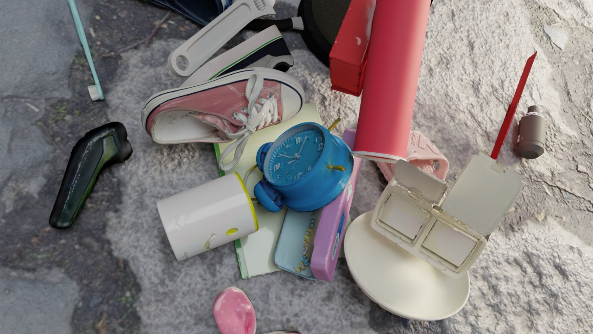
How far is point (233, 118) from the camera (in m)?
0.527
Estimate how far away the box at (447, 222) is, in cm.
52.5
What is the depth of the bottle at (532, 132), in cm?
79.9
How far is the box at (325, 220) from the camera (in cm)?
59.9
